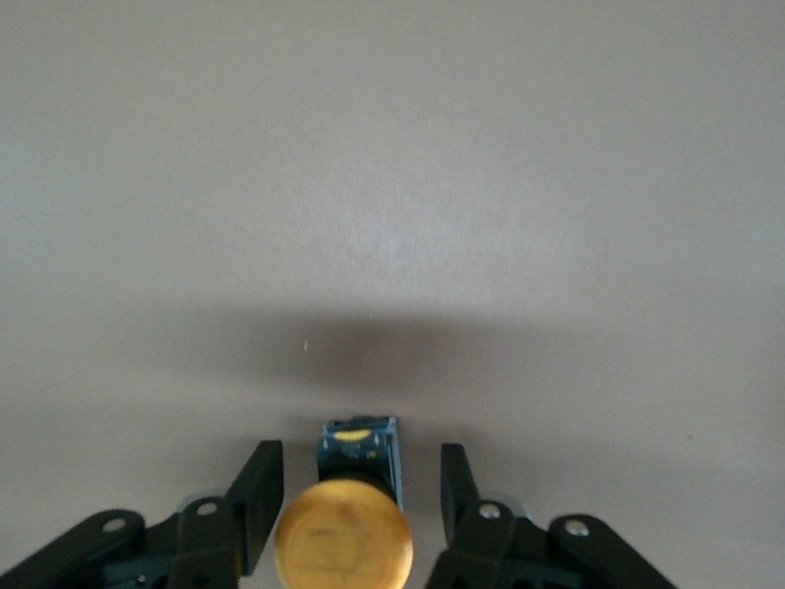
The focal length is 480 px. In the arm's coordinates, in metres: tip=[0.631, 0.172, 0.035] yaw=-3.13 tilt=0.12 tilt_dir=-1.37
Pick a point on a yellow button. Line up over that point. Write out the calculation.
Yellow button: at (344, 538)
Where the gripper would land: (364, 469)
Offset right in the picture: about -0.003 m
Offset up in the picture: about -0.004 m
Picture right, in the arm's axes = (cos(yaw), sin(yaw)) = (cos(-3.13), sin(-3.13)) = (-1.000, -0.012)
Picture up, in the arm's axes = (-sin(yaw), cos(yaw)) = (0.012, -1.000)
Move = offset right * picture right + offset up * picture up = -0.003 * (-1.000, -0.012) + (-0.004) * (0.012, -1.000) = (0.003, 0.004) m
Target = tip + move = (0.631, 0.172) + (0.003, 0.004) = (0.634, 0.176) m
Distance to move = sqrt(0.003^2 + 0.004^2) = 0.005 m
Lined up before the move (within 0.02 m)? 0.005 < 0.02, so yes
